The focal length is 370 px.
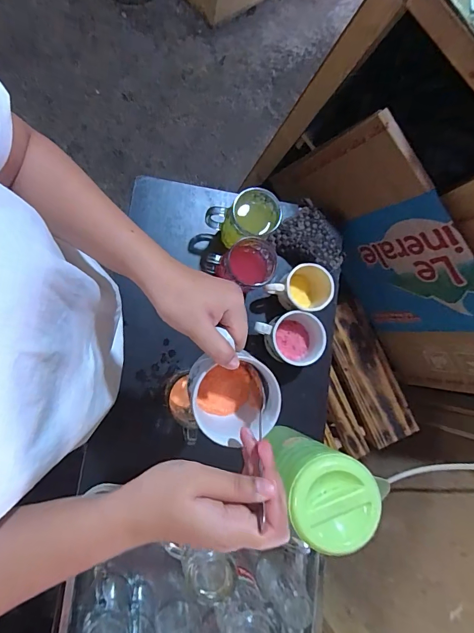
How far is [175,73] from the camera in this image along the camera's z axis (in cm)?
135.2

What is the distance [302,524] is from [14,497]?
1.060 ft

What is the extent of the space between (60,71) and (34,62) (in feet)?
0.33

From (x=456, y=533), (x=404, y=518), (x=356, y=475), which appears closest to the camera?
(x=356, y=475)

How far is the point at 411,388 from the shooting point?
108.5 cm

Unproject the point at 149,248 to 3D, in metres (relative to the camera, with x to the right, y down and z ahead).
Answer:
(-0.088, -0.067, 0.345)

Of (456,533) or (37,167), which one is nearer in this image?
(37,167)

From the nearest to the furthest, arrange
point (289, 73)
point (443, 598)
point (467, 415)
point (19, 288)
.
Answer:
point (19, 288) → point (443, 598) → point (467, 415) → point (289, 73)

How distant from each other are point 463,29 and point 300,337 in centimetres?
45.3

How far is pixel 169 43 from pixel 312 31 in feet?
1.87

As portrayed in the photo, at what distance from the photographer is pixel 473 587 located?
66.5 centimetres

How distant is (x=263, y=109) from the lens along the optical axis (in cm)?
142.6

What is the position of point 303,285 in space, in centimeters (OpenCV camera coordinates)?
(10.5, -6.1, 67.6)

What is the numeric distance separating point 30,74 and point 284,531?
162.2cm

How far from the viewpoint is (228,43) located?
1.37 meters

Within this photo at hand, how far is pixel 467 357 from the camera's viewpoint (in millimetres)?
733

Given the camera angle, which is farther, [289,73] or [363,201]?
[289,73]

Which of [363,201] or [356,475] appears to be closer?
[356,475]

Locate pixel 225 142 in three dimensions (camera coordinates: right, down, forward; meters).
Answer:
(-0.062, -0.664, 1.374)

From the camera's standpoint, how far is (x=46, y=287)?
0.27m

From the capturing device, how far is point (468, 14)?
0.45 meters

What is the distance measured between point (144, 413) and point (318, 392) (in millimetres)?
338

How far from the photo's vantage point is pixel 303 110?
703 mm
